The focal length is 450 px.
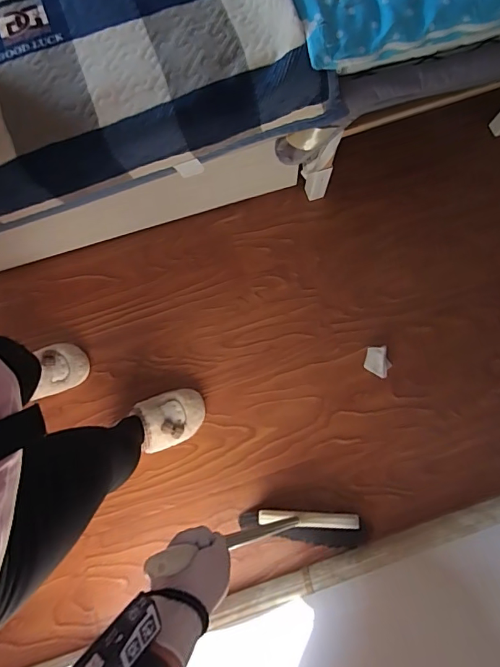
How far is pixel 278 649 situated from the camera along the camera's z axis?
3.229 ft

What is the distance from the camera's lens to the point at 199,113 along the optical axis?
0.756 m

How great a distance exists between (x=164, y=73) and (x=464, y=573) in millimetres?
1161

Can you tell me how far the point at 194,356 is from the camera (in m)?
1.306

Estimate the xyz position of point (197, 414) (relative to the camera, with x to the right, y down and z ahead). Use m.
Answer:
(-0.136, 0.197, 1.239)

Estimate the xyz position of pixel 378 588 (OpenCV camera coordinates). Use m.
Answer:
(0.275, 0.521, 1.062)

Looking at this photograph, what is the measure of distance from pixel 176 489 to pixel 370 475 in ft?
1.659

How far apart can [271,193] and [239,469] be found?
792 millimetres

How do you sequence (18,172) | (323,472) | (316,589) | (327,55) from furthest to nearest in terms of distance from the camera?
(323,472), (316,589), (18,172), (327,55)

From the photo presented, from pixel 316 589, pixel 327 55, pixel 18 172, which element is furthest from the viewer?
pixel 316 589

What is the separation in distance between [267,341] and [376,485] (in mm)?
460

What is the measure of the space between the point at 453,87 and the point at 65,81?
78.4 centimetres

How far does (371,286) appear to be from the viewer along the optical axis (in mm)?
1292

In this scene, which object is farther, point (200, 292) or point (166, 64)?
point (200, 292)

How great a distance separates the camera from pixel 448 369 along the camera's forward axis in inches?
49.23

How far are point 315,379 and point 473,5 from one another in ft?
3.064

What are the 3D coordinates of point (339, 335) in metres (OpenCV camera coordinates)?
(0.255, -0.007, 1.281)

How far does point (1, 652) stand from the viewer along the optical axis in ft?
3.983

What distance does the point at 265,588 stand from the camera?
3.904ft

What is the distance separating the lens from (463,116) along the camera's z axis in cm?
131.3

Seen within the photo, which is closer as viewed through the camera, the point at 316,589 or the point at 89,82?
the point at 89,82

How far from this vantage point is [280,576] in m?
1.221

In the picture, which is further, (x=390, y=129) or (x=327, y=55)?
(x=390, y=129)
